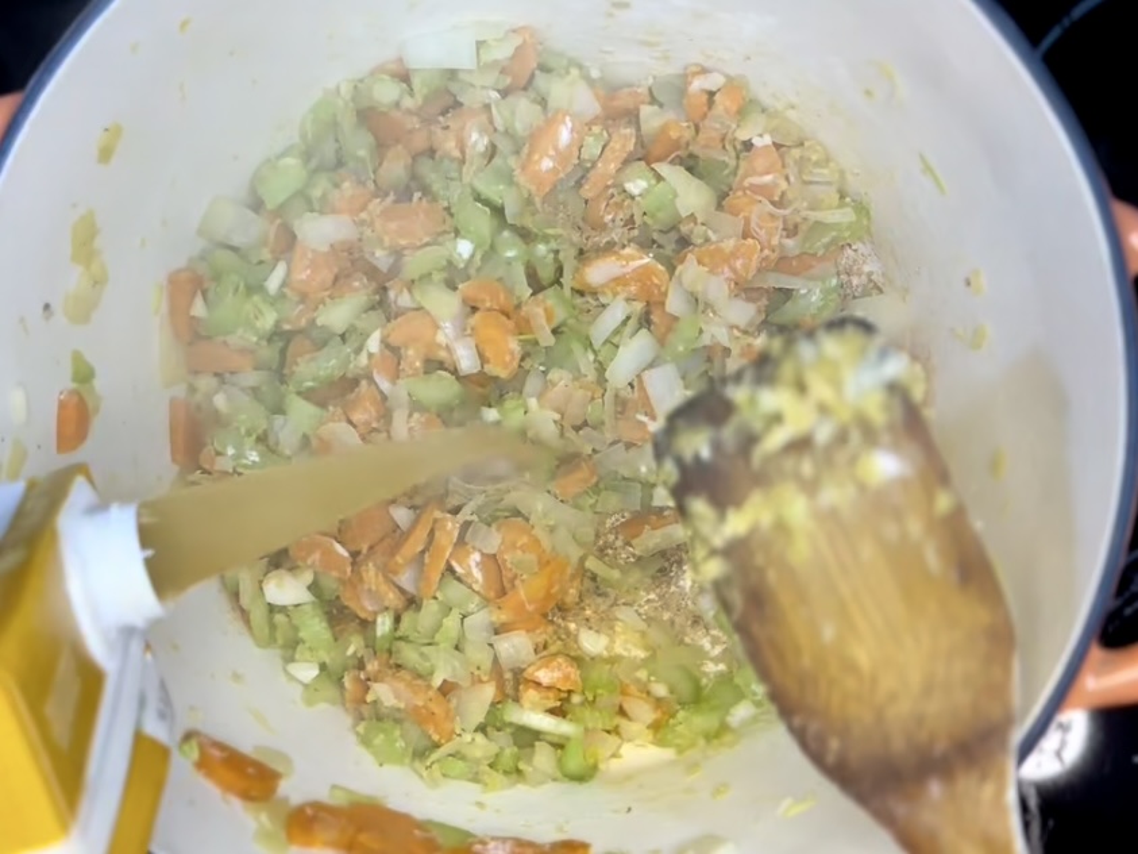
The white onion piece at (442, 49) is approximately 1 centimetre in width.
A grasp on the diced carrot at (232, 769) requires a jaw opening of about 1 centimetre.
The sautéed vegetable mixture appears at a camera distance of 52 centimetres.
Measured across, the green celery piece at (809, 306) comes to 1 centimetre.
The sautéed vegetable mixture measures 21 centimetres across.
